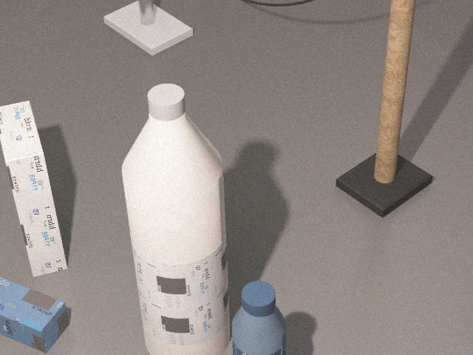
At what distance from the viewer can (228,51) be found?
1.370 metres

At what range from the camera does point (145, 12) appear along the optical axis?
1.381 meters

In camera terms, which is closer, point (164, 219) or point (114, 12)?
point (164, 219)

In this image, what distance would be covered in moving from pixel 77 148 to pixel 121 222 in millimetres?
150

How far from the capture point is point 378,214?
43.87 inches

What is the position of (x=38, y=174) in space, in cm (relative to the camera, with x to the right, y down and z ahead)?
(-19.9, -0.3, 96.8)

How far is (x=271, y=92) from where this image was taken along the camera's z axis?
129.7cm

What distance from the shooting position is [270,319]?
2.799ft

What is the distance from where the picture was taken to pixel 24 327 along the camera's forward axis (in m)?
0.967

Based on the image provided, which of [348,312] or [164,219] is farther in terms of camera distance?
[348,312]

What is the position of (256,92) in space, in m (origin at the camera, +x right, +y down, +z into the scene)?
(0.027, -0.115, 1.298)

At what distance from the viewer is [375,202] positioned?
1113 mm

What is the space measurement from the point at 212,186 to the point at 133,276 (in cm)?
27.4

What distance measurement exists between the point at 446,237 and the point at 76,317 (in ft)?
1.379

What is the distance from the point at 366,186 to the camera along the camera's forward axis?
1134mm

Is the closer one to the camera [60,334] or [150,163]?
[150,163]

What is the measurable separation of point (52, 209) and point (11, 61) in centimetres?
42.9

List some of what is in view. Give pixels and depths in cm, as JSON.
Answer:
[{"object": "bottle", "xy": [259, 322], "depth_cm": 85.1}]
